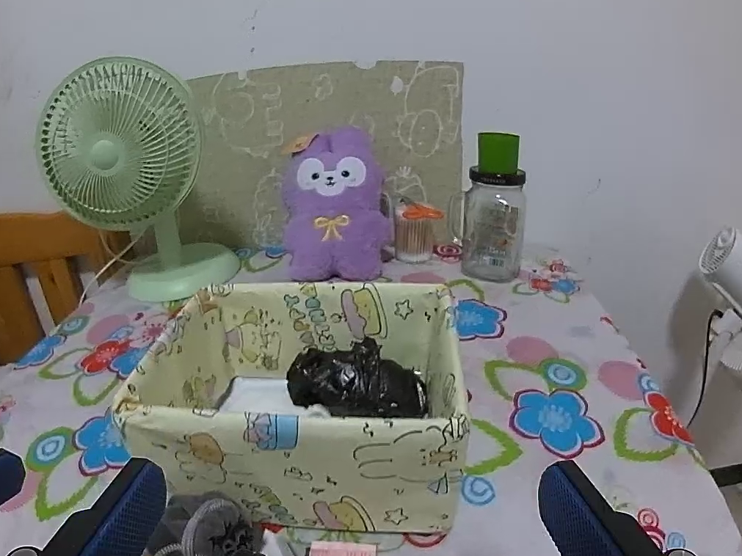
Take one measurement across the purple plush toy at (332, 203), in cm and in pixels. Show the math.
Real size ≈ 12.3 cm
Opposite edges: (286, 205), (379, 202)
Size in the image = √((379 - 286)² + (205 - 202)²) = 93 px
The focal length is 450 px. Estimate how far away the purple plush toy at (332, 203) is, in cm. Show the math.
Depth = focal length · real size / size in the image = 450 · 12.3 / 93 = 59.5 cm
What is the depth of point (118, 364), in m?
0.443
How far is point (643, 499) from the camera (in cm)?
25.6
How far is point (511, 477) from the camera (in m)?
0.293
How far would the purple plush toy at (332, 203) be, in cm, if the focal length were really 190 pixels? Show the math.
Depth = focal length · real size / size in the image = 190 · 12.3 / 93 = 25.1 cm
